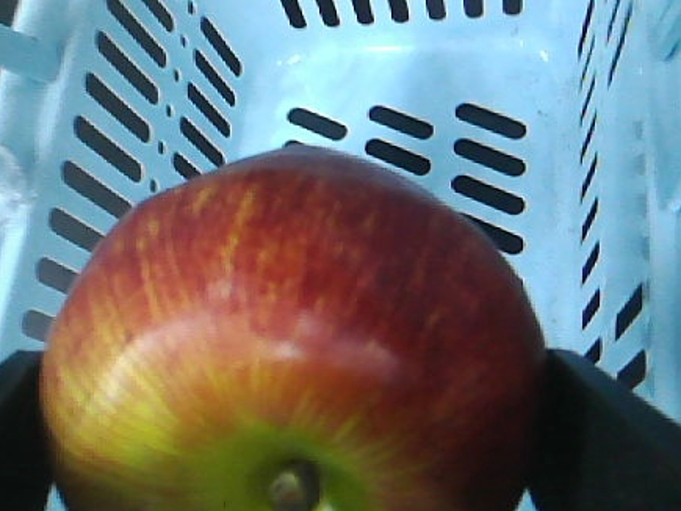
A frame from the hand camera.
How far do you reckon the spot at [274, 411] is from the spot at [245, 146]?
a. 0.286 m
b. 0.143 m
a
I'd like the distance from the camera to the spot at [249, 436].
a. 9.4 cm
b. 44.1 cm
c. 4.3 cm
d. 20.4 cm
a
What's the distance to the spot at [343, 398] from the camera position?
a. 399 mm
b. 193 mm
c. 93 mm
c
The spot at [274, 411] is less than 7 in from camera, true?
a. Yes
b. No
a
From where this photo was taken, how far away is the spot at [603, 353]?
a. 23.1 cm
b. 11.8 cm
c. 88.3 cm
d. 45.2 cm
a
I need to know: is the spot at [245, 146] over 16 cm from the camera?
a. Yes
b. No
a
